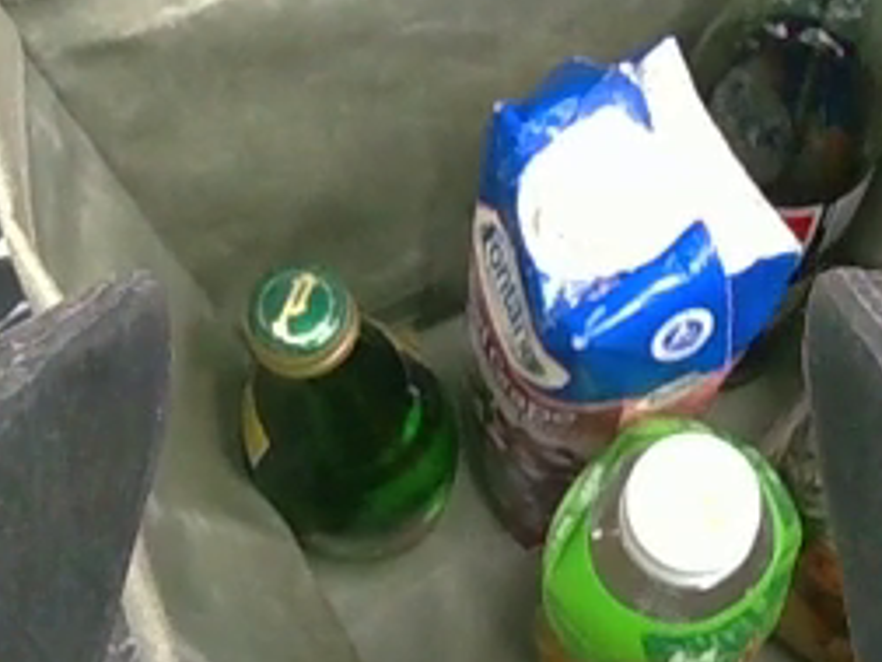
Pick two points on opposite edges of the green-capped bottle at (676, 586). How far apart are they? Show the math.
Actual size ≈ 5.7 cm
Endpoints: (554, 525), (767, 631)
Apparent size = sqrt((767 - 554)^2 + (631 - 525)^2) = 238 px
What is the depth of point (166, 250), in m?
0.384
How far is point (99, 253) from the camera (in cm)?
30.5
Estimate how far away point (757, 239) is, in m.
0.316
